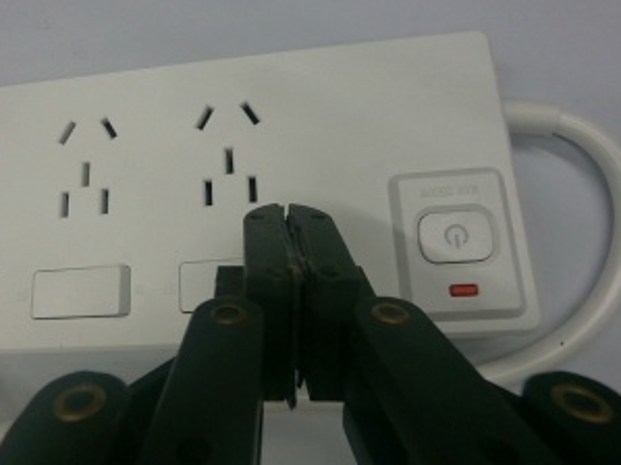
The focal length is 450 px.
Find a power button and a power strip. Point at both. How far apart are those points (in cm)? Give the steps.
Power button: pixel (453, 231), depth ≈ 11.4 cm
Power strip: pixel (38, 204), depth ≈ 13.8 cm
Offset across the image ≈ 11.6 cm
Depth offset = 13.8 − 11.4 = 2.4 cm
Straight-line distance = √(offset across the image² + depth offset²) = √(11.6² + 2.4²) = 11.8 cm
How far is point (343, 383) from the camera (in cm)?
7.6
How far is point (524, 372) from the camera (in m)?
0.122
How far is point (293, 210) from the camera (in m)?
0.099
